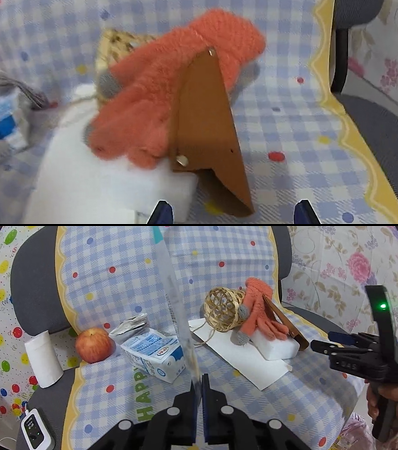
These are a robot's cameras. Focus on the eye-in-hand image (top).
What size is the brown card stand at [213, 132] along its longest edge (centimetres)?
It measures roughly 11.4 centimetres.
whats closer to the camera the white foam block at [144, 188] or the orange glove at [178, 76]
The white foam block is closer to the camera.
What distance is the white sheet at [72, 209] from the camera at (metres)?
Approximately 0.164 metres.
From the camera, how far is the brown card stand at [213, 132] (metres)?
Maybe 0.184 metres.
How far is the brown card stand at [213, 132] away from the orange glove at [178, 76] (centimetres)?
It comes to 6.0 centimetres.
